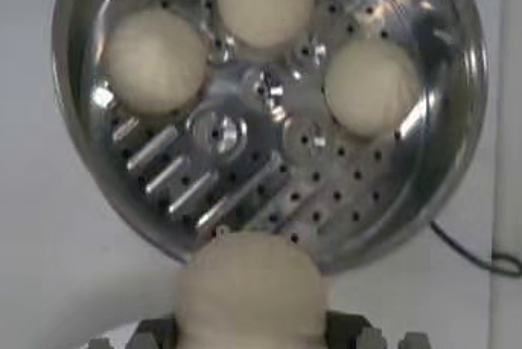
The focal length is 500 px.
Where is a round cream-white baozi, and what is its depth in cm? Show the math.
Pixel: (155, 52)
Edges: (110, 40), (200, 85)
Apparent size = √((200 − 110)² + (85 − 40)²) = 101 px
Actual size ≈ 7.0 cm
Distance = focal length × actual size / apparent size = 500 × 7.0 / 101 = 34.7 cm
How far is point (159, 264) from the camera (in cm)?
52.4
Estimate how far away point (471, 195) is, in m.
0.575
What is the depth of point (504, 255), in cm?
56.7
